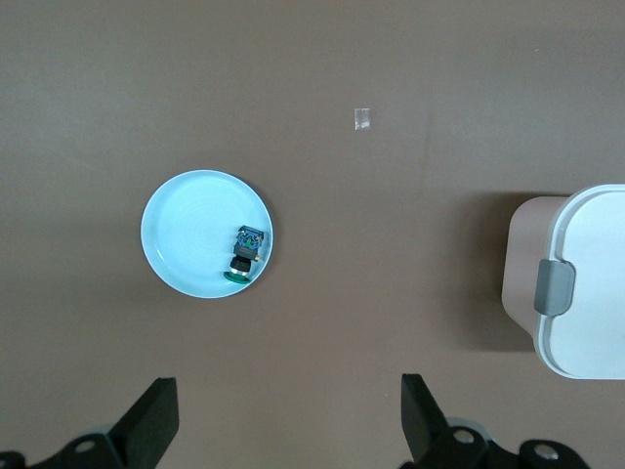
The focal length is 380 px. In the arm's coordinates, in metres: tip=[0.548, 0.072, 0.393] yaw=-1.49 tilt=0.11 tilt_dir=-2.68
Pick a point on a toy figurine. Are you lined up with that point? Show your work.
Toy figurine: at (250, 238)
Going straight down, the gripper lands at: (297, 229)
Offset right in the picture ≈ -0.066 m
Offset up in the picture ≈ -0.007 m
Picture right, in the arm's axes = (cos(yaw), sin(yaw)) = (cos(-1.49), sin(-1.49)) = (0.081, -0.997)
Picture up, in the arm's axes = (-sin(yaw), cos(yaw)) = (0.997, 0.081)
Move = offset right × picture right + offset up × picture up = -0.066 × (0.081, -0.997) + (-0.007) × (0.997, 0.081) = (-0.012, 0.065) m
Target = tip + move = (0.548, 0.072) + (-0.012, 0.065) = (0.536, 0.137) m
Length of the move = √((-0.012)² + 0.065²) = 0.066 m
Lined up (within 0.02 m)? 0.066 ≥ 0.02, so no
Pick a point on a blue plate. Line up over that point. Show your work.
Blue plate: at (193, 217)
Going straight down, the gripper lands at: (297, 229)
Offset right in the picture ≈ -0.149 m
Offset up in the picture ≈ 0.021 m
Picture right, in the arm's axes = (cos(yaw), sin(yaw)) = (cos(-1.49), sin(-1.49)) = (0.081, -0.997)
Picture up, in the arm's axes = (-sin(yaw), cos(yaw)) = (0.997, 0.081)
Move = offset right × picture right + offset up × picture up = -0.149 × (0.081, -0.997) + 0.021 × (0.997, 0.081) = (0.009, 0.150) m
Target = tip + move = (0.548, 0.072) + (0.009, 0.150) = (0.557, 0.222) m
Length of the move = √(0.009² + 0.150²) = 0.150 m
Lined up before the move (within 0.02 m)? 0.150 ≥ 0.02, so no
